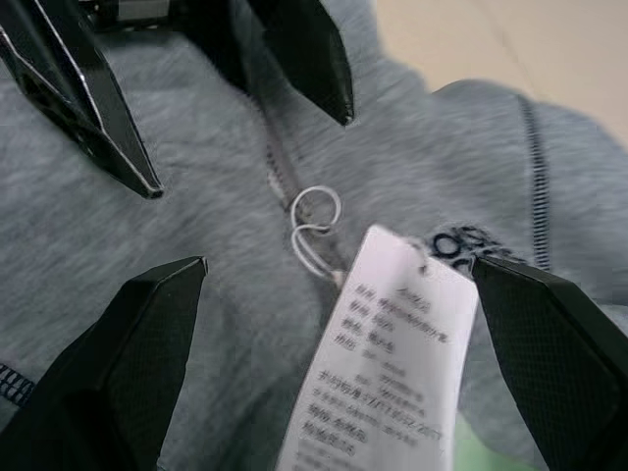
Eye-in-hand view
[request] How far back from the lens is the point at column 302, row 45? A rough figure will do.
[reply] Around 13 cm.
[request] What's the z-distance of the point at column 78, row 304 from the camera? A rough figure will do.
[reply] Around 10 cm.
[request] In this photo, does the point at column 508, row 267 lie less than 10 cm from the point the shot was taken from?
[reply] Yes.
[request] What's the camera's distance to the point at column 416, row 369? A rough figure will do.
[reply] Around 11 cm.
[request] distance camera the point at column 70, row 91
A rough figure will do.
[reply] Around 9 cm.
